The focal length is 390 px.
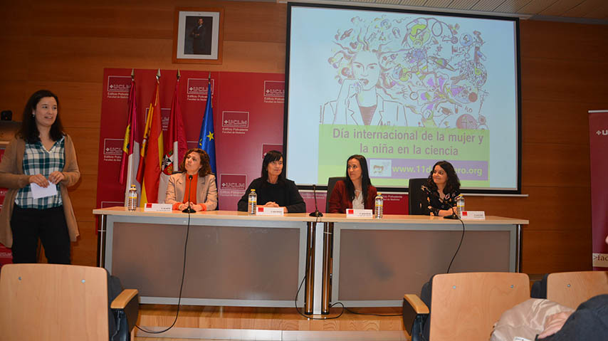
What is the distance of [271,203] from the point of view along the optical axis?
3.12 m

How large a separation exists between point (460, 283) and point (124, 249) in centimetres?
223

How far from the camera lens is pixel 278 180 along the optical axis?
3529 mm

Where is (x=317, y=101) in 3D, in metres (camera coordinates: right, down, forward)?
(0.15, -0.80, 4.50)

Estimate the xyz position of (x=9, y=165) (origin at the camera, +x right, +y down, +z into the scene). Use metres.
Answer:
(-1.89, -0.03, 2.49)

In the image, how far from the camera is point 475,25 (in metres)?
4.64

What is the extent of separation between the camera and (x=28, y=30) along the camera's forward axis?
4520 mm

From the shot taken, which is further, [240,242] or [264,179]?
[264,179]

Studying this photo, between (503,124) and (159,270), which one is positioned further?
(503,124)

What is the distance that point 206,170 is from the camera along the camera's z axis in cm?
331

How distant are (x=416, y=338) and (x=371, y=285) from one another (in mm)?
1139

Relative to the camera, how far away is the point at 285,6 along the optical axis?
4.62 m

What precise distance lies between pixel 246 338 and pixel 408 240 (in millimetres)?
1349

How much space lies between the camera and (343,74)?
4.53m

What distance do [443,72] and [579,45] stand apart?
1889 millimetres

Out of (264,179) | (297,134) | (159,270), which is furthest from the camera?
(297,134)

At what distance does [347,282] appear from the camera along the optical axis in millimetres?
2799

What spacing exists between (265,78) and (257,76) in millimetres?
103

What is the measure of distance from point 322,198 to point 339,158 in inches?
20.3

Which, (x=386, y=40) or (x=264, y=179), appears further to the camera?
(x=386, y=40)

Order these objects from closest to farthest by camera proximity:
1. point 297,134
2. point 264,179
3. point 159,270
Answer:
point 159,270 < point 264,179 < point 297,134

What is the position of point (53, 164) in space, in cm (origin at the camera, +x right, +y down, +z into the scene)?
(-165, -4, 254)

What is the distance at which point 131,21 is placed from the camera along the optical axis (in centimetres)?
455
